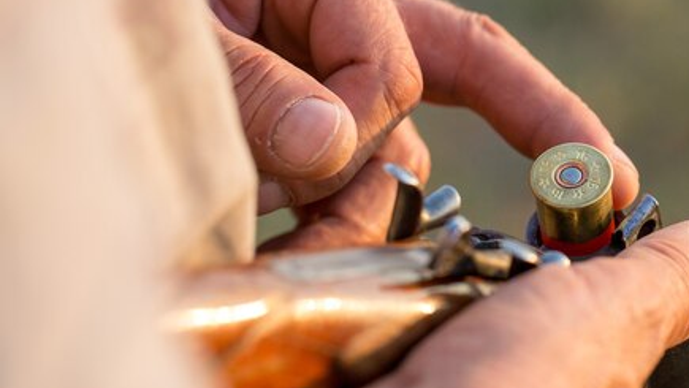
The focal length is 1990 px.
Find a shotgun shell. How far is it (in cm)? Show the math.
Position in the image: (574, 198)
Edges: (567, 144), (580, 255)
Size in pixels = √((580 - 567)² + (255 - 144)²) = 112 px
Real size ≈ 2.9 cm
Distance = focal length · real size / size in pixels = 1990 · 2.9 / 112 = 51.5 cm
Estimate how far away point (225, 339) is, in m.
0.418
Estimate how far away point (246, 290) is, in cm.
42.2
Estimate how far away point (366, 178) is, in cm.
61.2
